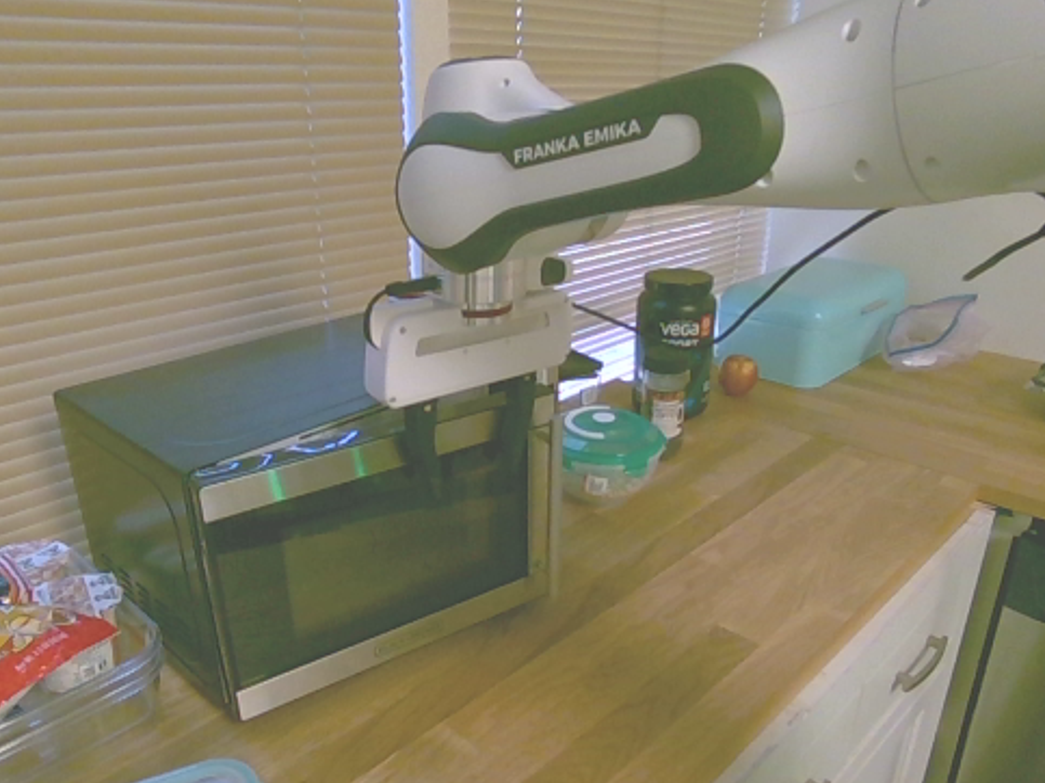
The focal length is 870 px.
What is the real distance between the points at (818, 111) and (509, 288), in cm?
30.4
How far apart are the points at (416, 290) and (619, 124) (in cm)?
25.8
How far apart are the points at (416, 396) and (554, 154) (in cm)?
26.5
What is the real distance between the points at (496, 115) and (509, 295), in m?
0.16
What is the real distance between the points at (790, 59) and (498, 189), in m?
0.17
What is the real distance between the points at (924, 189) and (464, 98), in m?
0.32
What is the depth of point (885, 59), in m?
0.39
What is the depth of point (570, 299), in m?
0.75
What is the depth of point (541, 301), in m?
0.73
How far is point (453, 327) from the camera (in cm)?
69.2
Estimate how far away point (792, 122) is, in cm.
41.7
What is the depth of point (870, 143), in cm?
41.1
